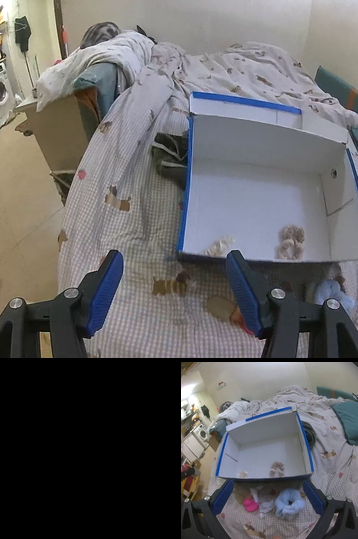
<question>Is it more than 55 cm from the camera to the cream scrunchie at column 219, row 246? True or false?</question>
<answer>false</answer>
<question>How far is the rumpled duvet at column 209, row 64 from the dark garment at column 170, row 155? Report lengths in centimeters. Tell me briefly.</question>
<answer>About 90.6 cm.</answer>
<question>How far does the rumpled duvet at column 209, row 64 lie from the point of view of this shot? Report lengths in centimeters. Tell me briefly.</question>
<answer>The rumpled duvet at column 209, row 64 sits about 108.2 cm away.</answer>
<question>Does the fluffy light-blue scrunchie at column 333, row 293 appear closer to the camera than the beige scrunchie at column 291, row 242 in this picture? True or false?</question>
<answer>true</answer>
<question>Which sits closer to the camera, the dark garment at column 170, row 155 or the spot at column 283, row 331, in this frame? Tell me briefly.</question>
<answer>The spot at column 283, row 331, I think.</answer>
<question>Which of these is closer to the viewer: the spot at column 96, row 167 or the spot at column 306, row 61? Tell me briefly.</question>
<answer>The spot at column 96, row 167 is closer.</answer>
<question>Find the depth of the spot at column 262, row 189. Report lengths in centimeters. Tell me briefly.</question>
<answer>Approximately 39.7 cm.</answer>
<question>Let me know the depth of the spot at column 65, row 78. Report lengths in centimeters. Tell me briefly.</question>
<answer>About 59.6 cm from the camera.</answer>
